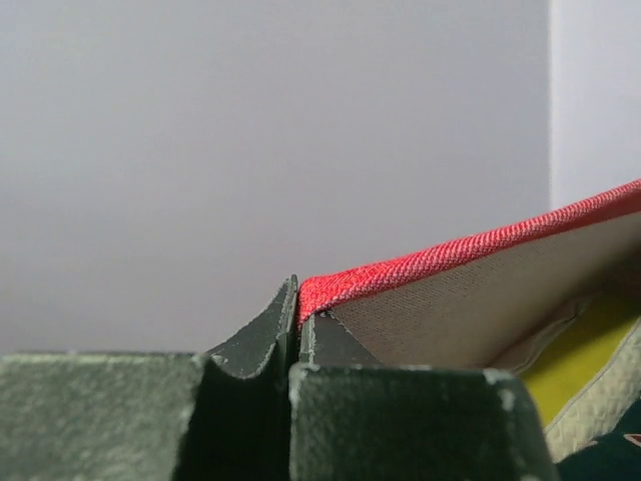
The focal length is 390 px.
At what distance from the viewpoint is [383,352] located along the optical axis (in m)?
0.16

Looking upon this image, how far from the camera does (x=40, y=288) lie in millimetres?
583

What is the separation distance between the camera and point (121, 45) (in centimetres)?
57.2

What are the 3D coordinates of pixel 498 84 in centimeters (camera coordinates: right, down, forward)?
(38.8, -34.3, 84.2)

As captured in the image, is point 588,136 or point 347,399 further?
point 588,136

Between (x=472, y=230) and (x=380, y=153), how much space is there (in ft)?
1.00

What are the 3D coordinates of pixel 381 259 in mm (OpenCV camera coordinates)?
(128, 33, 812)

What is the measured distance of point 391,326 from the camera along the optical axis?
147 mm

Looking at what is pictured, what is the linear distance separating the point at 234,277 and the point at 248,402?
0.67m

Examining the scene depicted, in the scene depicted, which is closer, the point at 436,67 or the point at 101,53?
the point at 101,53

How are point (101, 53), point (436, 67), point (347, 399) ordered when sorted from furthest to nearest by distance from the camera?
1. point (436, 67)
2. point (101, 53)
3. point (347, 399)

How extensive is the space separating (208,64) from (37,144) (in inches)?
10.89

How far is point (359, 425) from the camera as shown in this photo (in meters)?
0.03

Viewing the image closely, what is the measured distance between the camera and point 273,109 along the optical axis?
2.205 ft

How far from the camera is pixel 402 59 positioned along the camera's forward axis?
747 mm

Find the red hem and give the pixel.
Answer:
(451, 256)

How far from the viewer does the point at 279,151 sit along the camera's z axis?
689 mm

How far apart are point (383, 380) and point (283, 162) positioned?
68.3 centimetres
